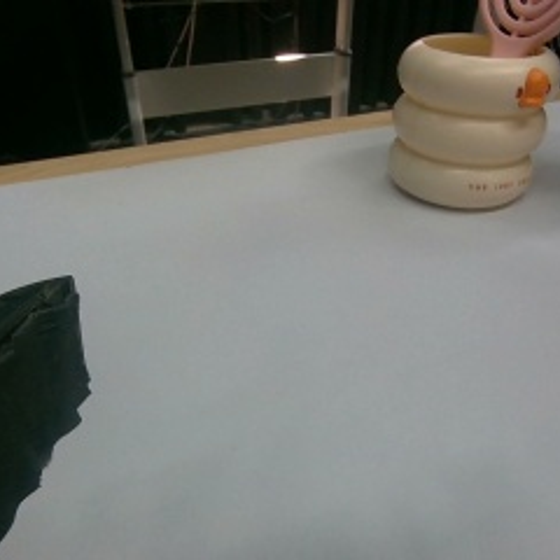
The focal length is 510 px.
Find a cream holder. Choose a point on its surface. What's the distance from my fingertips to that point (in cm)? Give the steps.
Where the fingertips would meet: at (327, 314), depth ≈ 11.4 cm
Cream holder: at (467, 115), depth ≈ 31.3 cm
Forward = object depth − fingertip depth = 31.3 − 11.4 = 19.9 cm
Right of the fingertips ≈ 10.4 cm
Down from the fingertips ≈ -11.0 cm
Straight-line distance = √(forward² + right² + down²) = √(19.9² + 10.4² + (-11.0)²) = 25.0 cm
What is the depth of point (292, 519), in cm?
17.1
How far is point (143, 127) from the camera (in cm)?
170.6
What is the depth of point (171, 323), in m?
0.253
